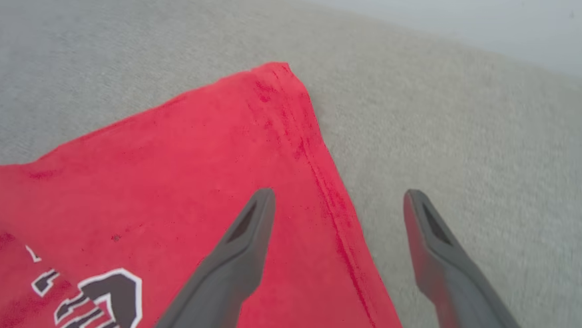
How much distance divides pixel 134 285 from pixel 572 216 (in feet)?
0.97

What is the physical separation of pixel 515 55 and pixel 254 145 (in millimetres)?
446

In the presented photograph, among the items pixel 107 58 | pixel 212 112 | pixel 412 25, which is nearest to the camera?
pixel 212 112

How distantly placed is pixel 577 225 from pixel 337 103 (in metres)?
0.20

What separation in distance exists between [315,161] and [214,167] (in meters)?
0.07

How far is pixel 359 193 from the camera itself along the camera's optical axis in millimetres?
237

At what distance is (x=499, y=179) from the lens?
0.23 m

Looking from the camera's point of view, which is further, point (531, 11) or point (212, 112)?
point (531, 11)

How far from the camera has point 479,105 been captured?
26.7 centimetres

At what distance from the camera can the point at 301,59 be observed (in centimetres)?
31.0

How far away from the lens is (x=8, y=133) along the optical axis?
0.31 meters

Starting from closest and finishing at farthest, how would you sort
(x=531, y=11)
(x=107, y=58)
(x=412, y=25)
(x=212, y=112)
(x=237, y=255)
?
(x=237, y=255) → (x=212, y=112) → (x=107, y=58) → (x=531, y=11) → (x=412, y=25)

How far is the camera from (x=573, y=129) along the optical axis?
247 mm

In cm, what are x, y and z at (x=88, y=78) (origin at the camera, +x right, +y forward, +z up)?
(-18.7, 32.8, 8.0)

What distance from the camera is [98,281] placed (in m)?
0.23

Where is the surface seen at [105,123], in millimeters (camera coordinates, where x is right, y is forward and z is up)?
(-155, 298, 35)

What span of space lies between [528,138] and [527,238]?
8.6 centimetres

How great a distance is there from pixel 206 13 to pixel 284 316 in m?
0.31

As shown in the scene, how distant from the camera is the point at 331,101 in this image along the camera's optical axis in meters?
0.28

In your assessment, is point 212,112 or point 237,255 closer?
point 237,255

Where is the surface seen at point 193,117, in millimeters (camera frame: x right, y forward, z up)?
(-79, 282, 39)

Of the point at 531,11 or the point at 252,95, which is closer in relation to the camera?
the point at 252,95

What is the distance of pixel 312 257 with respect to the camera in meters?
0.22
